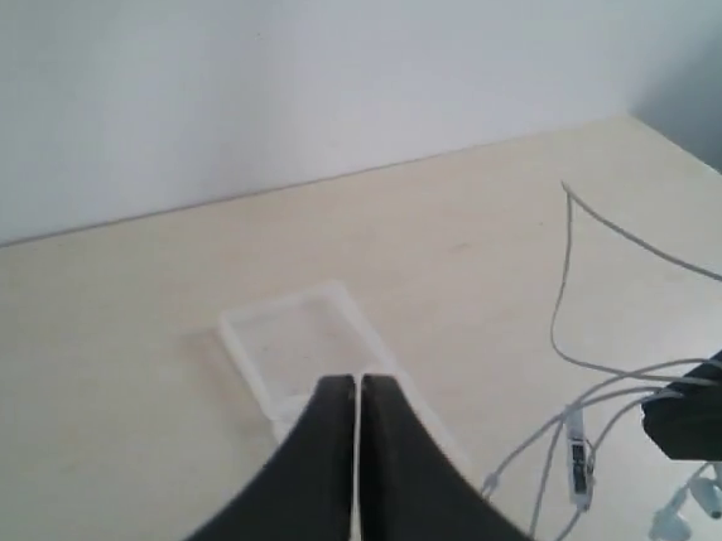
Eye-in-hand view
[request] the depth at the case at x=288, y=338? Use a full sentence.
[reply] The depth of the case at x=288, y=338 is 50.9 centimetres.
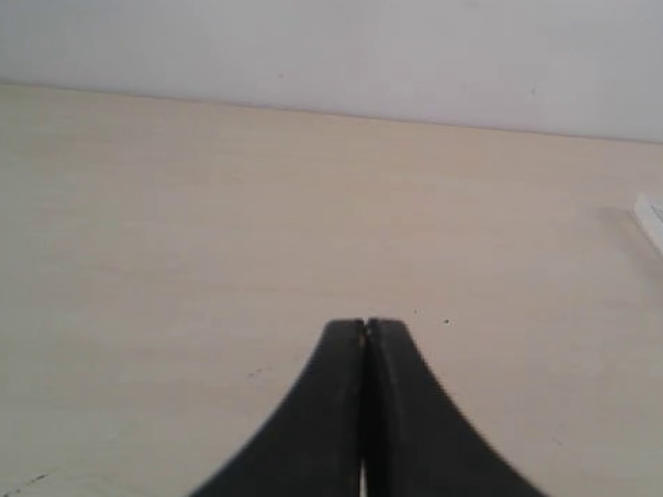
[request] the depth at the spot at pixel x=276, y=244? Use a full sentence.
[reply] The depth of the spot at pixel x=276, y=244 is 49.5 centimetres.
